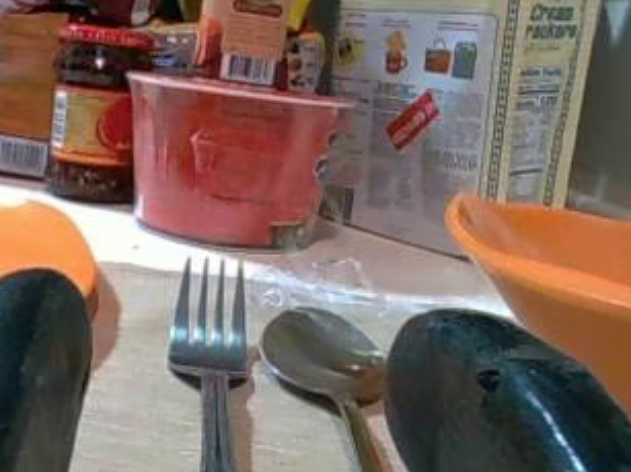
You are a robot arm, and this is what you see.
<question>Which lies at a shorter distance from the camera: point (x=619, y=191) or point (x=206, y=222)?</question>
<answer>point (x=206, y=222)</answer>
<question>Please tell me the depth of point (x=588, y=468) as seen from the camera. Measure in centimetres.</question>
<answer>6.9</answer>
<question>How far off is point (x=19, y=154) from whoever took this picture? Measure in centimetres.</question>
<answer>56.9</answer>
